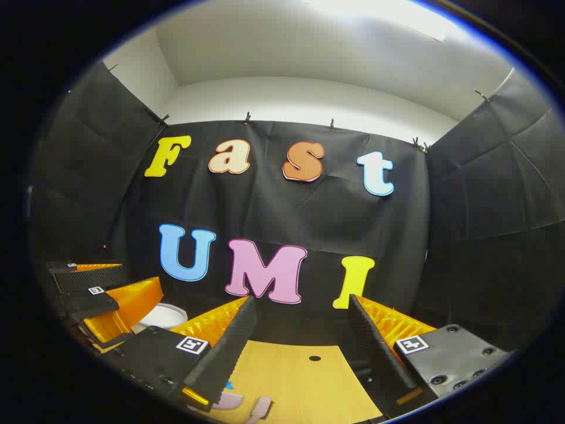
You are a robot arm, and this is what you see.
the surface at column 290, row 311 depth (from camera): 72 cm
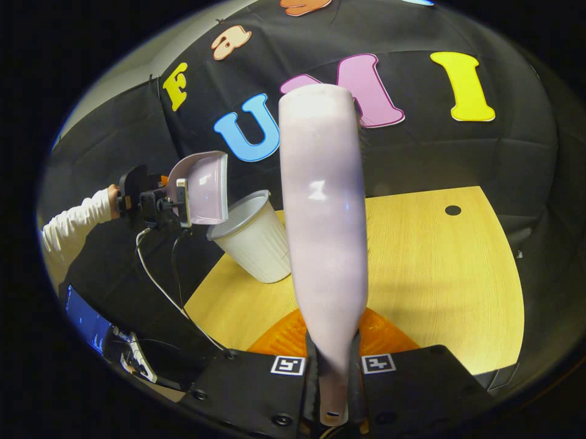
the surface at column 439, row 325 depth (from camera): 24 cm
